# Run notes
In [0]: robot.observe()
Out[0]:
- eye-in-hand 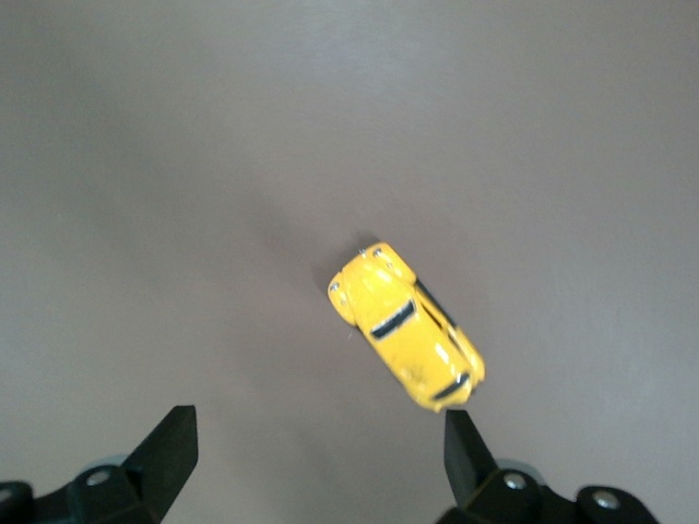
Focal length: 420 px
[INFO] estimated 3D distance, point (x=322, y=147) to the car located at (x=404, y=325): 112 millimeters
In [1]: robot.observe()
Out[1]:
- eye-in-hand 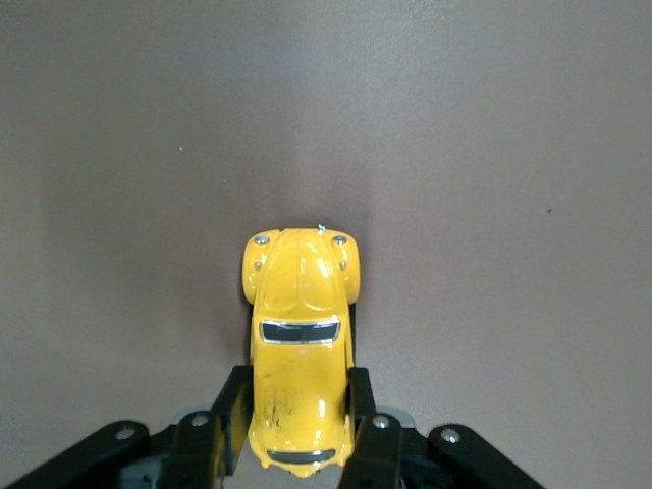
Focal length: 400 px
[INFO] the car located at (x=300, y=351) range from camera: 140 millimeters
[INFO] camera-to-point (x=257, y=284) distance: 153 millimeters
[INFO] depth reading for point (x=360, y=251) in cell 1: 176 millimeters
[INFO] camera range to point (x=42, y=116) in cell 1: 162 millimeters
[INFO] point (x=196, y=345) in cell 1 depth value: 173 millimeters
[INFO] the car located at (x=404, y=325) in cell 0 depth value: 224 millimeters
